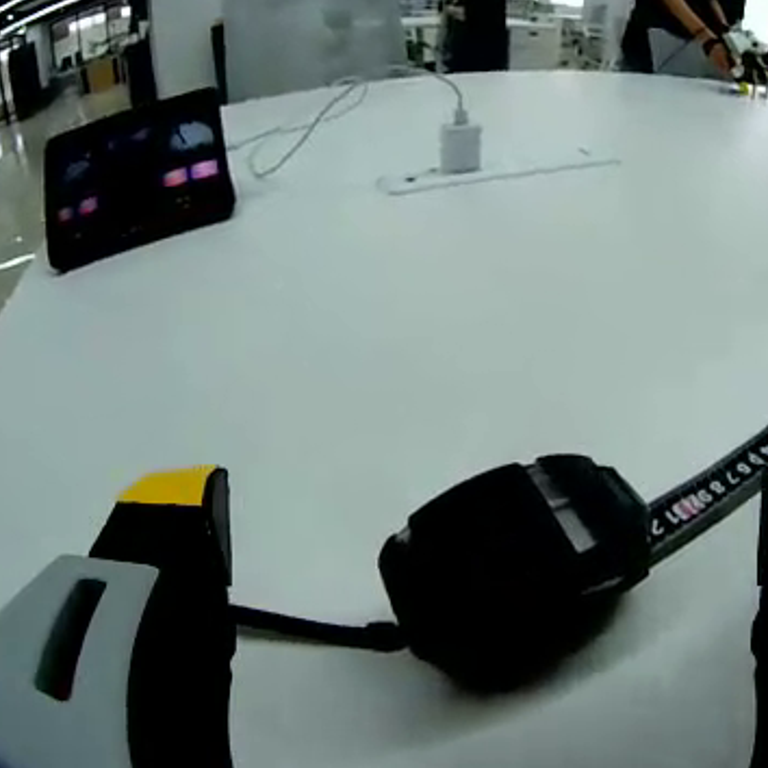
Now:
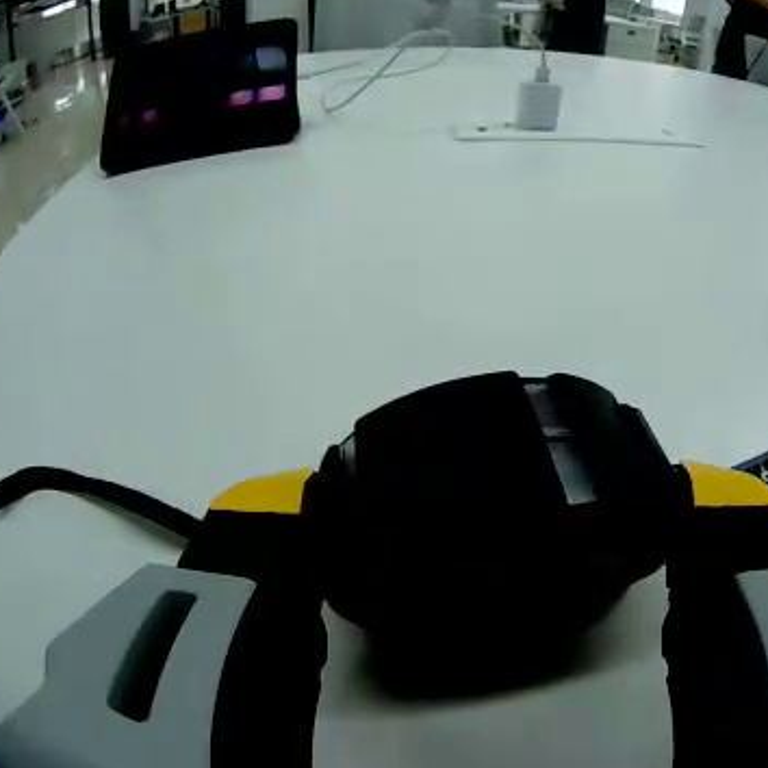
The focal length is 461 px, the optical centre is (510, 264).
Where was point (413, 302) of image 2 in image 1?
[390, 377]
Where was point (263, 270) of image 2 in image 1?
[243, 364]
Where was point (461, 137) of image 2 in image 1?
[392, 191]
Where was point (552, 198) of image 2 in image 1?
[491, 246]
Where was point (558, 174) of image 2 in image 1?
[492, 218]
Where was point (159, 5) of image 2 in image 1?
[66, 58]
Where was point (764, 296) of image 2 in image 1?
[699, 311]
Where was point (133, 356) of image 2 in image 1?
[146, 472]
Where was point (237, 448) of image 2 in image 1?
[276, 542]
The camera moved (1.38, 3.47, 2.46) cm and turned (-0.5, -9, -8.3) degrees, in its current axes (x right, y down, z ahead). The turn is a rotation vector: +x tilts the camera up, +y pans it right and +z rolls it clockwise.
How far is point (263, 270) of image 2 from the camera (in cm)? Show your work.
In image 1: (243, 364)
Lens distortion: too large to triangulate
Depth ≈ 24.4 cm
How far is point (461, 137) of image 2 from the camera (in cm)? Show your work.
In image 1: (392, 191)
Lens distortion: small
Without the rotation = (392, 191) rotated by (0.5, 9, 8.3) degrees = (478, 178)
Disparity in y = 178 − 137 = 41 px
Pixels from centre = 178 − 264 = -86 px
Depth = (focal length × move down − pixels from centre × move ahead) / disparity = (461 × 3.47 − (-86) × 2.46) / 41 = (1599.67 − (-211.56)) / 41 = 1811.23 / 41 = 44.2 cm
